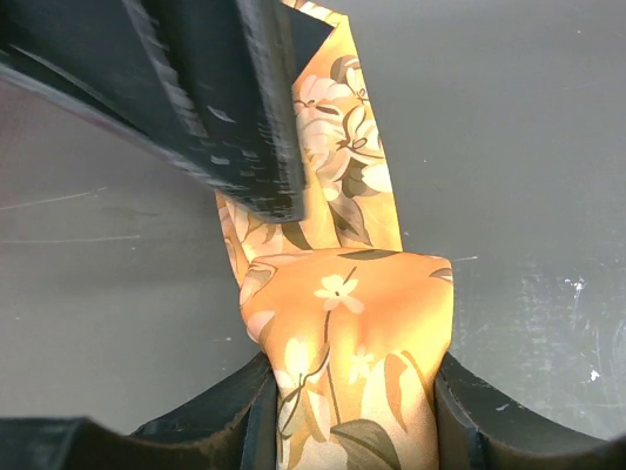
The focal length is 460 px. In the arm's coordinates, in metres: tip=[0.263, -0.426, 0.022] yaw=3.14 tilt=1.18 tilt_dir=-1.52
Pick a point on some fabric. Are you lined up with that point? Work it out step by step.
Fabric: pixel (349, 311)
Where the gripper would land, going straight down: (356, 341)
Error right in the picture ≈ 0.005 m
Error up in the picture ≈ -0.001 m
Picture right, in the arm's axes = (cos(yaw), sin(yaw)) = (cos(3.14), sin(3.14)) = (-1.000, 0.002)
Picture up, in the arm's axes = (-sin(yaw), cos(yaw)) = (-0.002, -1.000)
Move = error right × picture right + error up × picture up = 0.005 × (-1.000, 0.002) + (-0.001) × (-0.002, -1.000) = (-0.005, 0.001) m
New position = tip + move = (0.263, -0.426) + (-0.005, 0.001) = (0.258, -0.425) m
Length of the move = √((-0.005)² + 0.001²) = 0.005 m
Lined up (within 0.02 m)? 0.005 < 0.02, so yes
